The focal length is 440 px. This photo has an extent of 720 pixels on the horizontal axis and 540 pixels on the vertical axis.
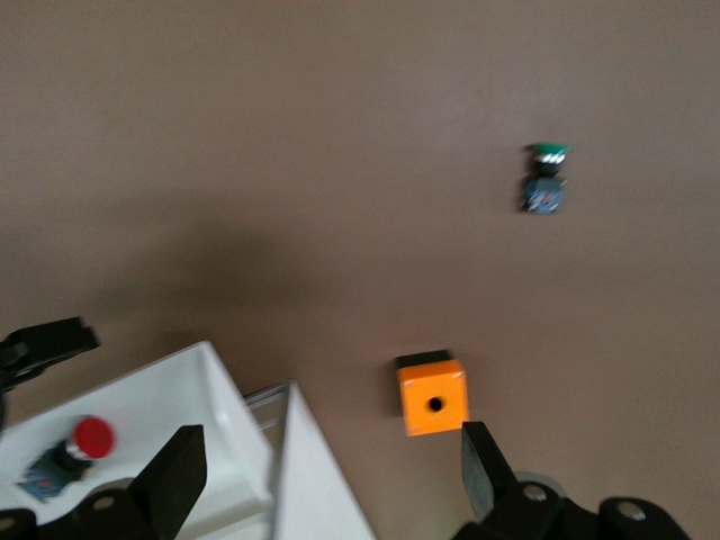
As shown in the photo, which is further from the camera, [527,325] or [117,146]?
[527,325]

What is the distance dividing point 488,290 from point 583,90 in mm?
258

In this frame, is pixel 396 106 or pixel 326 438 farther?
pixel 326 438

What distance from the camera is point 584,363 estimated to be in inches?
23.29

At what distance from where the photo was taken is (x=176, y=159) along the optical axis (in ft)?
1.606

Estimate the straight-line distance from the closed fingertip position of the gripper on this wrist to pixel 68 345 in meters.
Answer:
0.313

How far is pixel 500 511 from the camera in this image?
3.89 inches

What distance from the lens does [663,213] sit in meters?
0.542

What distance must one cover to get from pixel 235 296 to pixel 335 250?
0.446ft

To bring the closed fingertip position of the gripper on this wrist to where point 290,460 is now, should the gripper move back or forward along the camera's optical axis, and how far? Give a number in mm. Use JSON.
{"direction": "forward", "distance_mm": 253}

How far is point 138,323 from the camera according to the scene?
53.6 centimetres

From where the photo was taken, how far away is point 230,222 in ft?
1.680

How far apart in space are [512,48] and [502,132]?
89mm

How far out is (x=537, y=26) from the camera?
47.5 centimetres

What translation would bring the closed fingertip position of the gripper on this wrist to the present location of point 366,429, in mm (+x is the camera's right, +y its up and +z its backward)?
(15, -156, -432)

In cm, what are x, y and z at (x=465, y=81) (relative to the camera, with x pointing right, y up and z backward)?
(11.5, 21.3, -48.6)

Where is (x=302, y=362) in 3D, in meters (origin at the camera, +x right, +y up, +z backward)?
(-0.079, -0.118, -0.564)

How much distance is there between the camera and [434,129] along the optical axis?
1.634 feet

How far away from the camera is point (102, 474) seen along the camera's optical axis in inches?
16.51

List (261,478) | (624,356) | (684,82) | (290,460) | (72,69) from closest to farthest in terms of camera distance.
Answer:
1. (261,478)
2. (290,460)
3. (72,69)
4. (684,82)
5. (624,356)

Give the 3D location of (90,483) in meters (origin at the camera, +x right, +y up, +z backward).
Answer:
(-0.266, -0.207, -0.421)

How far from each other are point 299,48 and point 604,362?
0.556 metres

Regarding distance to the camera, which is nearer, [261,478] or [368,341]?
[261,478]

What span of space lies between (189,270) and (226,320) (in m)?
0.075

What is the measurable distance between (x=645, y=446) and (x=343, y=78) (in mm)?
660

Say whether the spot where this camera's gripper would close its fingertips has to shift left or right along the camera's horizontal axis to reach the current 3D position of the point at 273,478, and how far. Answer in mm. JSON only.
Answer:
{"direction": "left", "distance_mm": 69}

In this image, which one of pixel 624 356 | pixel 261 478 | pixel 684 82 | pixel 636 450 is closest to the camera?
pixel 261 478
